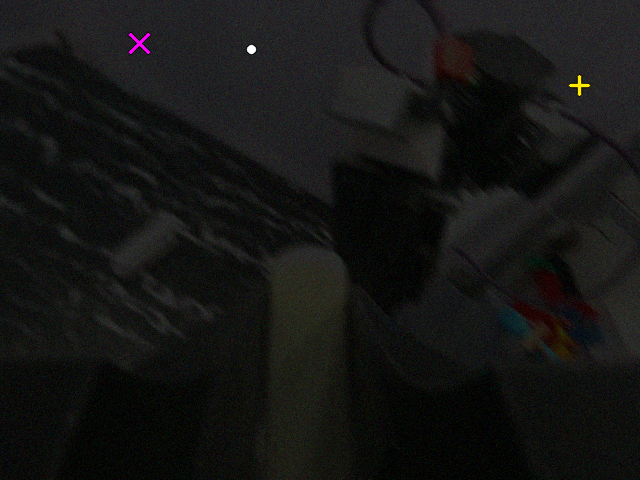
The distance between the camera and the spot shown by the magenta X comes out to 79.5cm.
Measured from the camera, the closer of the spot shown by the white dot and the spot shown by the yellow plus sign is the spot shown by the yellow plus sign.
